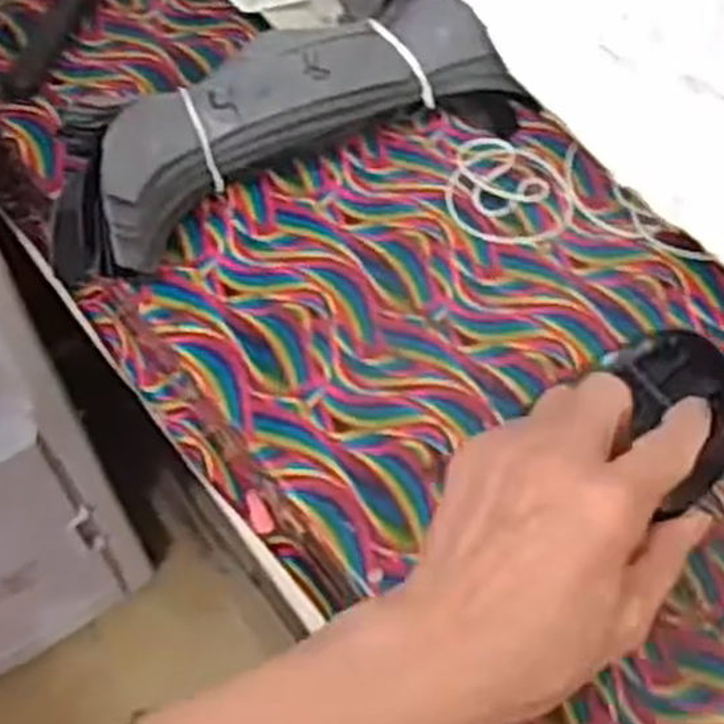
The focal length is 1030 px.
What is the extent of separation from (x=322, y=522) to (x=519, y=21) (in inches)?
12.54

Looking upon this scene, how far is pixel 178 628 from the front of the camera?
115.2 centimetres

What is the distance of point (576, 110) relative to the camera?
582 millimetres

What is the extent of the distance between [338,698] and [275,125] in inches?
13.18

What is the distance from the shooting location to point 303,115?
0.58 m

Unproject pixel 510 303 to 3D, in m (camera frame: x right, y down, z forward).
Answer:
(0.080, -0.032, 0.554)

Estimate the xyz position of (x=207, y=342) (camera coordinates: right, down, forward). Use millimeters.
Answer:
(-81, -12, 543)

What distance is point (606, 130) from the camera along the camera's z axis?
0.58 meters

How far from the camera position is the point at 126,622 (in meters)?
1.16

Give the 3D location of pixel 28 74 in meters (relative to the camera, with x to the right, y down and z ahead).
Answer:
(-0.211, -0.182, 0.638)

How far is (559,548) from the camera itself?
34.6 centimetres

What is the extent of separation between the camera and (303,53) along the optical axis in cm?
57.7

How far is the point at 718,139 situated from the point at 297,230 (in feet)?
0.81

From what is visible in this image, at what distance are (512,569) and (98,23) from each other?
494 millimetres

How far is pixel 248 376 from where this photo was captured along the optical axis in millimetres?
533

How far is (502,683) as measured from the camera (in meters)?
0.34

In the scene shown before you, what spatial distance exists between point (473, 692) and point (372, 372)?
0.22m

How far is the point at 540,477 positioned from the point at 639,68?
0.33 metres
